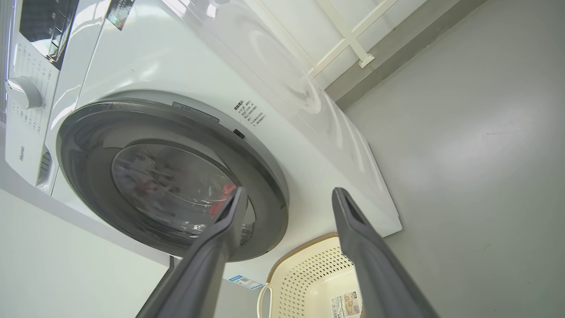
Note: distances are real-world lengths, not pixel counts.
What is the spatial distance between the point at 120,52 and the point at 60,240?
5.735 ft

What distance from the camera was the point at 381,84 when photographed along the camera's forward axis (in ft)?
3.28

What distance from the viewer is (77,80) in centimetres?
34.1

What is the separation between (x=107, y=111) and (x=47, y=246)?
5.708 ft

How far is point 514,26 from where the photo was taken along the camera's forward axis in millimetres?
633

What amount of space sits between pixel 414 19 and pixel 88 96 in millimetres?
1247

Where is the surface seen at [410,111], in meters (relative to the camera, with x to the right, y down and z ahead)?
(0.468, -0.172, 0.776)

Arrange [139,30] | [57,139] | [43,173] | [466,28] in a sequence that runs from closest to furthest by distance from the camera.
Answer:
[139,30] → [57,139] → [43,173] → [466,28]

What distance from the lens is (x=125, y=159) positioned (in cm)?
44.4

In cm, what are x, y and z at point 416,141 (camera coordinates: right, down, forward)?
(42.6, -5.3, 67.4)

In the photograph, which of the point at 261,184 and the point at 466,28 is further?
the point at 466,28

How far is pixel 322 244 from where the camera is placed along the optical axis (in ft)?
1.82

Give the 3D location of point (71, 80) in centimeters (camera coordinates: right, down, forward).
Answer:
(-35.0, -13.0, 34.2)

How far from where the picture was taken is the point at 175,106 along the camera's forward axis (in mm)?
361

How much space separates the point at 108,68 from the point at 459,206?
724 millimetres

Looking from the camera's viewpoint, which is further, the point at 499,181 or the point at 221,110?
the point at 499,181

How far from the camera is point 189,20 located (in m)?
0.30

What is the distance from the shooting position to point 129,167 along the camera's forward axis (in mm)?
472

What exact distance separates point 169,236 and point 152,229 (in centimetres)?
4.8

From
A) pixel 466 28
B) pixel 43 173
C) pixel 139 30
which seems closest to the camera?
pixel 139 30

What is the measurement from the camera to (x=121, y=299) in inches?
59.66

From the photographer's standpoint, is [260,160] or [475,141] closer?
[260,160]

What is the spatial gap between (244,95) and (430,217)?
50.5 cm
